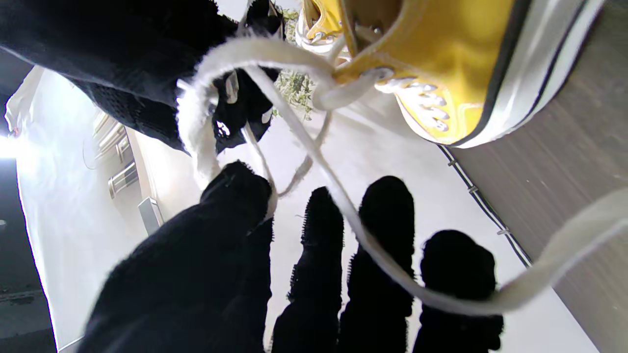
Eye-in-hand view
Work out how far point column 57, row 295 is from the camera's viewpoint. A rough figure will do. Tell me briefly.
It's 661 mm away.
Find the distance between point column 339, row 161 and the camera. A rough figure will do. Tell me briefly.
468 mm.
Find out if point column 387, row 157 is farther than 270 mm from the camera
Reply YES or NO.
YES
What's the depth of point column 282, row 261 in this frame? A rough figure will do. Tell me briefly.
Looks like 472 mm.
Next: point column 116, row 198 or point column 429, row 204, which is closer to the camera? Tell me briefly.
It looks like point column 429, row 204 is nearer.
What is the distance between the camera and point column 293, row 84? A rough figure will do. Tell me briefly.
Approximately 507 mm.
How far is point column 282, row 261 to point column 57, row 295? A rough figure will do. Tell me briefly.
627 mm or so.
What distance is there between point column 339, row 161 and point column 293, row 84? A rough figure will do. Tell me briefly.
177 mm
